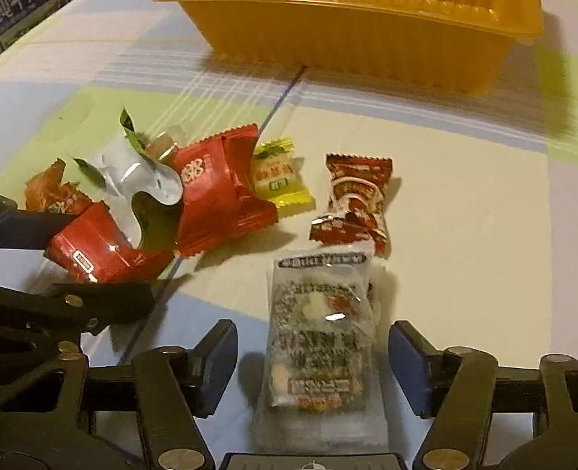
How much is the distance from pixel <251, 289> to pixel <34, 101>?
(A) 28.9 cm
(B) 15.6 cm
A
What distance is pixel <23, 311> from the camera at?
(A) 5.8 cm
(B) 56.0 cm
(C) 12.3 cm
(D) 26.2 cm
C
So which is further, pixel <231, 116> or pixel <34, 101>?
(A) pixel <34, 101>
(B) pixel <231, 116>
A
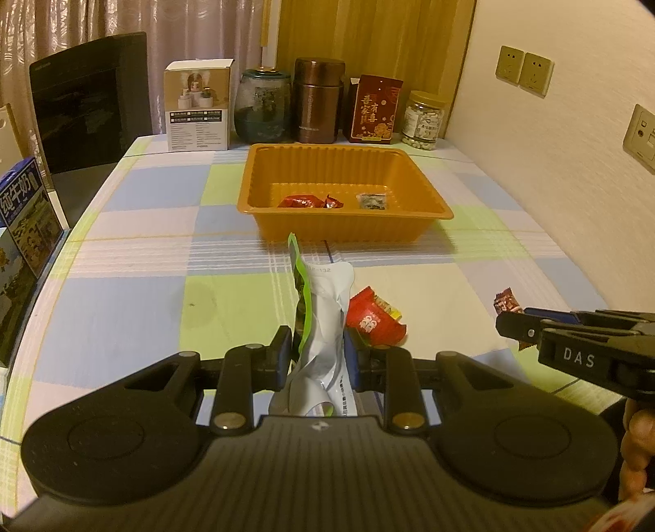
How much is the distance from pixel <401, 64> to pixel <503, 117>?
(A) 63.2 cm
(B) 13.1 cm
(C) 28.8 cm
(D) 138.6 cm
C
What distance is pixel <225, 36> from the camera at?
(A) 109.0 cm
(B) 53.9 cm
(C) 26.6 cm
A
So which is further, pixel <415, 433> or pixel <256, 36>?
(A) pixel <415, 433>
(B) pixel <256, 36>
B
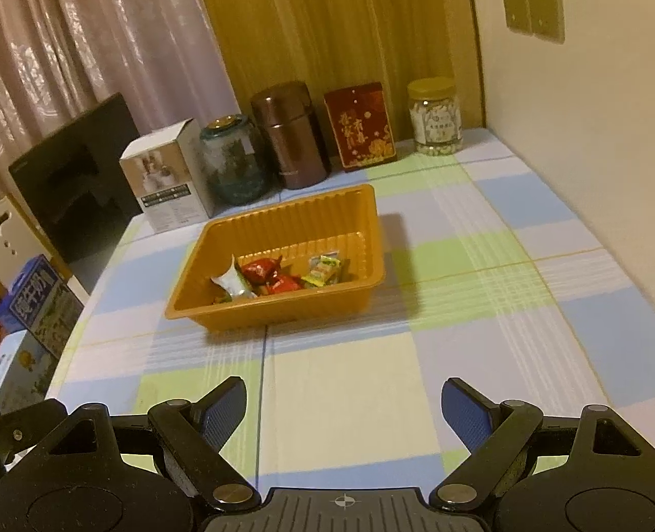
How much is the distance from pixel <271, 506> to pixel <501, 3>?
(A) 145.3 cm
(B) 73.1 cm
B
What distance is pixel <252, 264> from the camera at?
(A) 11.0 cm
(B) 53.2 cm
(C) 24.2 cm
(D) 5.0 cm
B
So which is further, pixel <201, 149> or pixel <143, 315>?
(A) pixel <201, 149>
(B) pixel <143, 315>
A
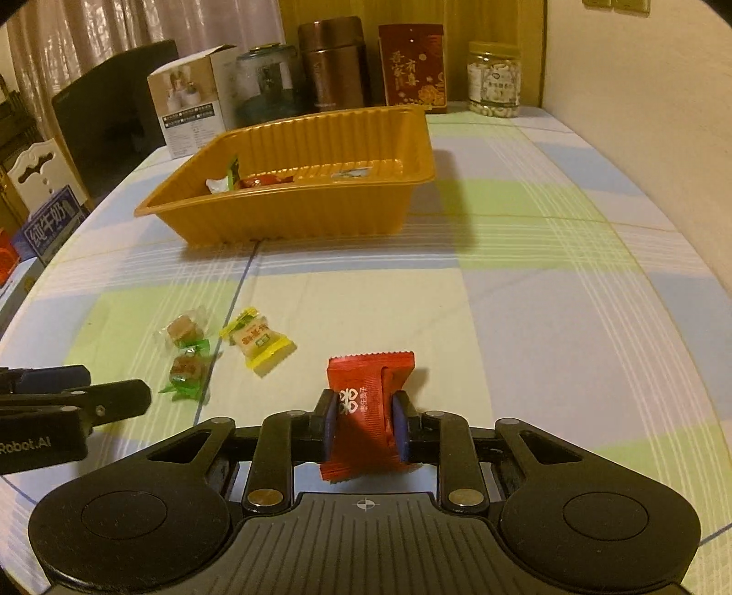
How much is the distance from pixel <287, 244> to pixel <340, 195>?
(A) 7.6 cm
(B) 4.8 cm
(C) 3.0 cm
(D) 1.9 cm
A
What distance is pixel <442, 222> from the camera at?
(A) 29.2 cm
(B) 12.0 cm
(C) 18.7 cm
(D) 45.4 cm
A
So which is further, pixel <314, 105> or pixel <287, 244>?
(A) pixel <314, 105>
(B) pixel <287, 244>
A
